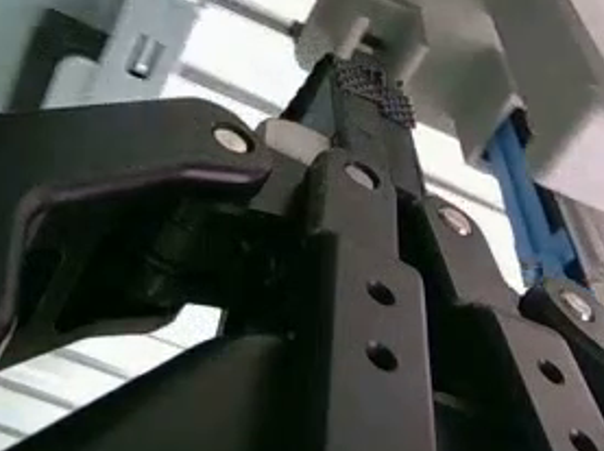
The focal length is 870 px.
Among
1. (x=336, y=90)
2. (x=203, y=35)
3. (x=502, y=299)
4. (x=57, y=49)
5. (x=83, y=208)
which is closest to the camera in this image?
(x=83, y=208)

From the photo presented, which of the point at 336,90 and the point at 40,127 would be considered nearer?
the point at 40,127

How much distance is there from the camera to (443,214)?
12.7 centimetres

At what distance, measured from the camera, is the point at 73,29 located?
0.205 metres

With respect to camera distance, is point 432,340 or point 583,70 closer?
point 432,340

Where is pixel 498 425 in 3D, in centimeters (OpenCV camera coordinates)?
(2.0, 2.1, 9.2)

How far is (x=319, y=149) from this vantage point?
0.134m

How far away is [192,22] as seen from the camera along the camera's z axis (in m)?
0.192

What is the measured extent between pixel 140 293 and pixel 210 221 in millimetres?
12

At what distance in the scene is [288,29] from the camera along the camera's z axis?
377 mm

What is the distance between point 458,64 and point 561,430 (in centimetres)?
30.7

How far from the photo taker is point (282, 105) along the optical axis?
39.8cm

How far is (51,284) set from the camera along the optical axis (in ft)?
0.314

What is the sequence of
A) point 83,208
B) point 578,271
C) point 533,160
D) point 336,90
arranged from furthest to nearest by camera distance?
point 578,271
point 533,160
point 336,90
point 83,208

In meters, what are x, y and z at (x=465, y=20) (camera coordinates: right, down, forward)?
(0.070, -0.087, 0.364)

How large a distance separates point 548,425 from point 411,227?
0.146ft

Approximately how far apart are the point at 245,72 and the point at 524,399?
31.7 centimetres

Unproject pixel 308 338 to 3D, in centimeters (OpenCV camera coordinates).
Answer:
(0.1, 1.1, 8.6)

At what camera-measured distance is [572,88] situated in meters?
0.249

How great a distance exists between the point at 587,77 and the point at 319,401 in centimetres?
20.0

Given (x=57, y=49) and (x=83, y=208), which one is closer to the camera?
(x=83, y=208)

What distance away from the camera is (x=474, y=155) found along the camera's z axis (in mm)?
359
